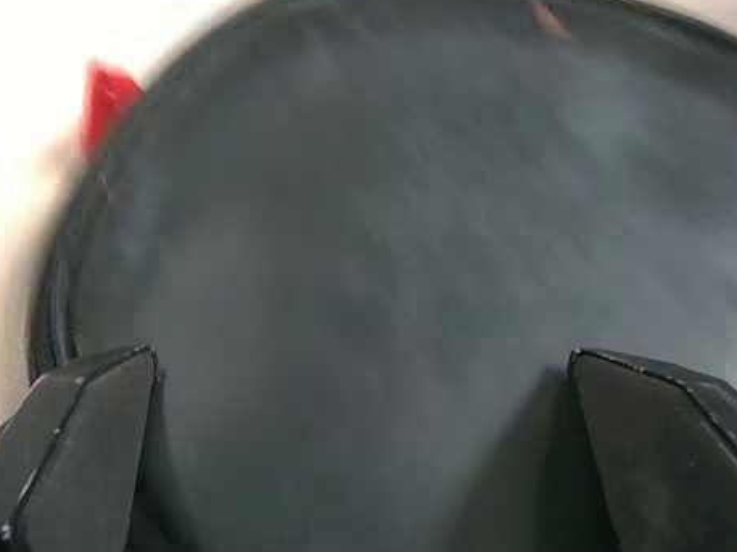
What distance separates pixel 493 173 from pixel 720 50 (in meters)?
0.096

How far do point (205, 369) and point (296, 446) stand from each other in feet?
0.064

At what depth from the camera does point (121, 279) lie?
105mm

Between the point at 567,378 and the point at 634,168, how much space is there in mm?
63

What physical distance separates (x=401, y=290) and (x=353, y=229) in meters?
0.016

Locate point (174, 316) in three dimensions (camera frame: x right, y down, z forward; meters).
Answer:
(-0.033, 0.007, 0.105)

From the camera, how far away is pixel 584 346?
11.7 centimetres

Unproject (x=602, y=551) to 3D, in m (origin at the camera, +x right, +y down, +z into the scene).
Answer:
(0.034, 0.040, 0.091)

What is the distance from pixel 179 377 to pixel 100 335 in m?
0.015

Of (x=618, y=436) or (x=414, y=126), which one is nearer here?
(x=618, y=436)

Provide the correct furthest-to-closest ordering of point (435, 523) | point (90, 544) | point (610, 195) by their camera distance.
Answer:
point (610, 195) → point (435, 523) → point (90, 544)

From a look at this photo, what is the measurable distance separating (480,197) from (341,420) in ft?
0.191

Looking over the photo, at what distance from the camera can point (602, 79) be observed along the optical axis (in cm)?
17.0

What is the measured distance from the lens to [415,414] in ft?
0.339

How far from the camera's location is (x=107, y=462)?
7.5 cm

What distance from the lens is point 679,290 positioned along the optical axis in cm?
13.0

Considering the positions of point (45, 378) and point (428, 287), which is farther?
point (428, 287)

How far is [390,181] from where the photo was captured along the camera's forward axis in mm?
133

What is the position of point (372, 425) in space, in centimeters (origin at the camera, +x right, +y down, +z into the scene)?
(0.1, 2.4, 10.1)

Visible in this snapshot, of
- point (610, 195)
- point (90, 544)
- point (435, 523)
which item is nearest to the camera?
point (90, 544)

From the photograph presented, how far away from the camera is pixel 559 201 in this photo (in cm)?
13.8

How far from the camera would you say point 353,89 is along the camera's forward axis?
14.7 cm
